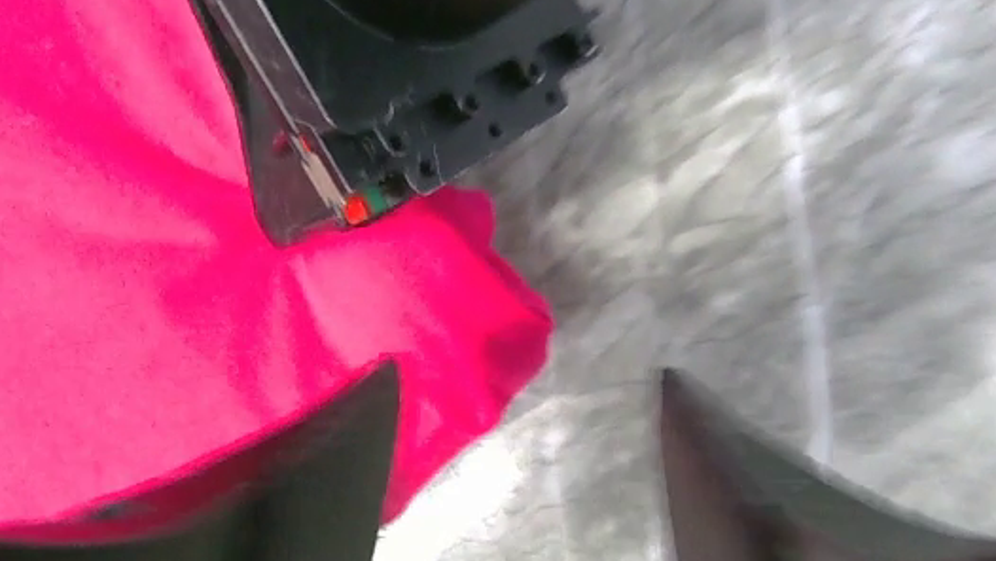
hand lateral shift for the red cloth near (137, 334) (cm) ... left: 12
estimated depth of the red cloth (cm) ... 22
